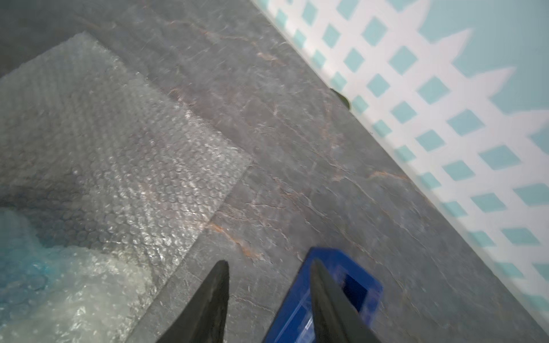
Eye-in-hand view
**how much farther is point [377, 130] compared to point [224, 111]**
8.8 centimetres

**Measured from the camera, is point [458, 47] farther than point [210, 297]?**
Yep

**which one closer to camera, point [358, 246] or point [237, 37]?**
Point [358, 246]

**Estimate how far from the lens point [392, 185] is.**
31.9 centimetres

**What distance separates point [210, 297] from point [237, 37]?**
39.8 centimetres

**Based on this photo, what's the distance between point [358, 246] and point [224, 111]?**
27.2 centimetres

